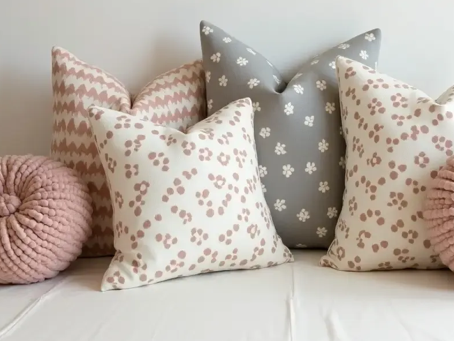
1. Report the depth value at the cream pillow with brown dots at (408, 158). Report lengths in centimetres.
201.4
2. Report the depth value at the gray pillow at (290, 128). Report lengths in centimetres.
218.3
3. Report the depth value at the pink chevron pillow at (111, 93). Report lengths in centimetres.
222.8
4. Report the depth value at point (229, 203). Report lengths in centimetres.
200.1
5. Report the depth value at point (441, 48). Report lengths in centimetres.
237.4
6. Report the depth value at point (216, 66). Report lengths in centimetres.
224.3
